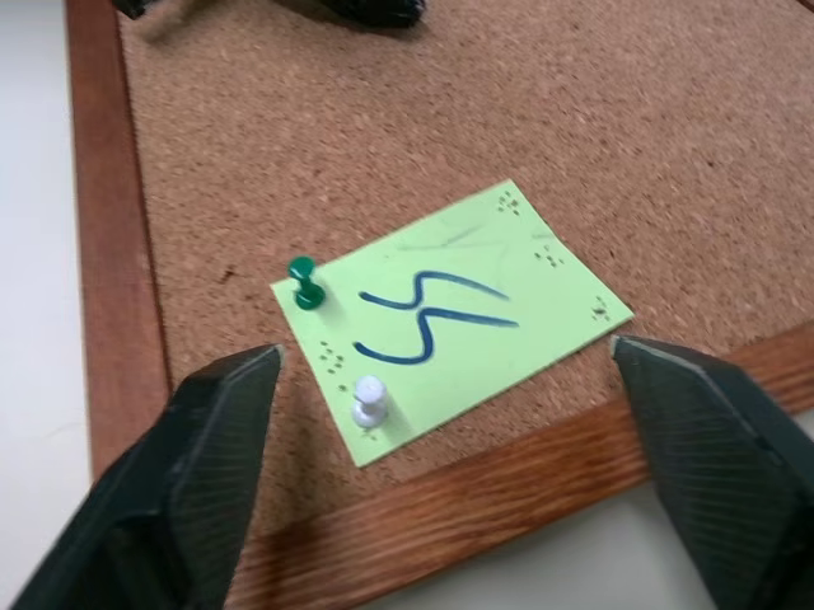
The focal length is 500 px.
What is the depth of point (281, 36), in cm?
18.1
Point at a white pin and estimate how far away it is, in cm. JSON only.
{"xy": [369, 413], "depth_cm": 11.1}
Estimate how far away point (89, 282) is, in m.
0.128
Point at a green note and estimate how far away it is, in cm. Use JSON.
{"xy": [471, 299], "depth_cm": 12.9}
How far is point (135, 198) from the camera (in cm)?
14.1
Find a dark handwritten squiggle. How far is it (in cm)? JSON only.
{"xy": [430, 311], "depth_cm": 12.7}
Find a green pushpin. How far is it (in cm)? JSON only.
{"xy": [309, 298], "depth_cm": 12.5}
